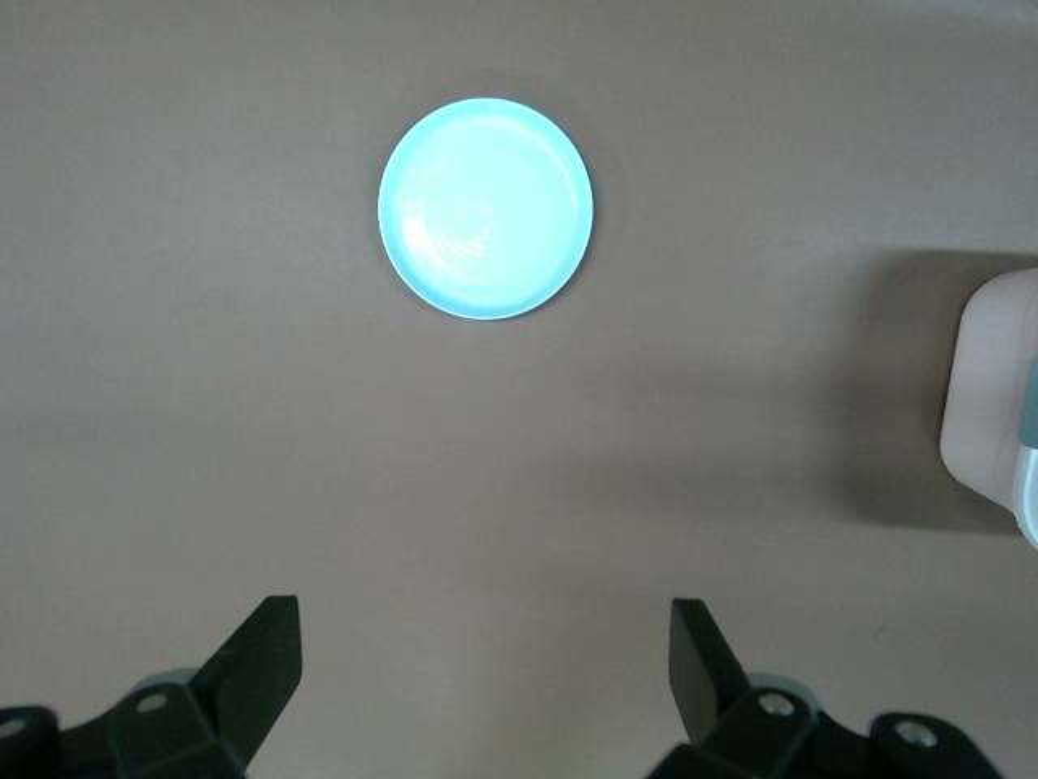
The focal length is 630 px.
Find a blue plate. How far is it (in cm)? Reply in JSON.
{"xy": [484, 195], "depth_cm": 55.1}
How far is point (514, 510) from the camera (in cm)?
60.1
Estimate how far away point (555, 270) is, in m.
0.56
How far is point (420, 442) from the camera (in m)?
0.59
